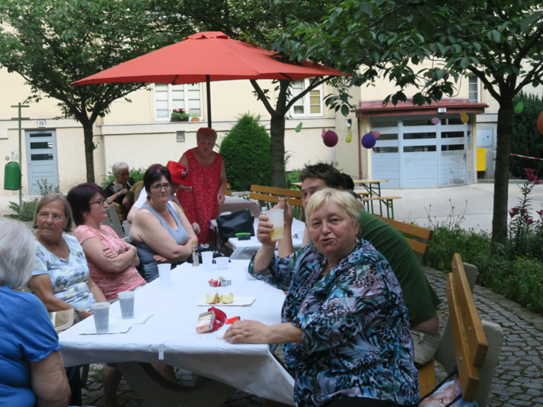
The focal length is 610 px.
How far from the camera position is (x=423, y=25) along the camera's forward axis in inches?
149

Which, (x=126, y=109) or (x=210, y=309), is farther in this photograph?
(x=126, y=109)

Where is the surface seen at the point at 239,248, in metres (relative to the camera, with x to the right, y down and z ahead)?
(-0.27, 0.37, 4.98)

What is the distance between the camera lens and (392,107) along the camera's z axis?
19603 millimetres

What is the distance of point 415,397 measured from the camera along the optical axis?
2470mm

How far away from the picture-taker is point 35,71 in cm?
1242

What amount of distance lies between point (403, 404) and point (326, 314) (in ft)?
1.56

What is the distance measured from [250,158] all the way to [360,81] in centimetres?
1211

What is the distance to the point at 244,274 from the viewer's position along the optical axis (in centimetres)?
388

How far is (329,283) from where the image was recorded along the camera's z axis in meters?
2.49

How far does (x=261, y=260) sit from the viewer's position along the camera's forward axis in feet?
10.9

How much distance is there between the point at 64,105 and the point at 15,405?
508 inches

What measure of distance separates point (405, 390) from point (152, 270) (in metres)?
2.82

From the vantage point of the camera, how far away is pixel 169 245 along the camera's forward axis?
4.81 m

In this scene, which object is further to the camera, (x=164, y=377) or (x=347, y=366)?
(x=164, y=377)

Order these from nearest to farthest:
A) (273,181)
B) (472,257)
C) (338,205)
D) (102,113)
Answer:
1. (338,205)
2. (472,257)
3. (273,181)
4. (102,113)

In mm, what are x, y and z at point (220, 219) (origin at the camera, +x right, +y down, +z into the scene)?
(-518, 159, 6092)

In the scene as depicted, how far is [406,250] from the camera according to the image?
10.3 feet

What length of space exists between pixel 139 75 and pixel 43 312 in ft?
14.1

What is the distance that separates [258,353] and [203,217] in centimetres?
415

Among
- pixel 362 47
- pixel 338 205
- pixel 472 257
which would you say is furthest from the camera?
pixel 472 257

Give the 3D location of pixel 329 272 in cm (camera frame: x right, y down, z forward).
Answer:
(24, 29, 253)

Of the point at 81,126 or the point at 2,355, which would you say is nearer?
the point at 2,355
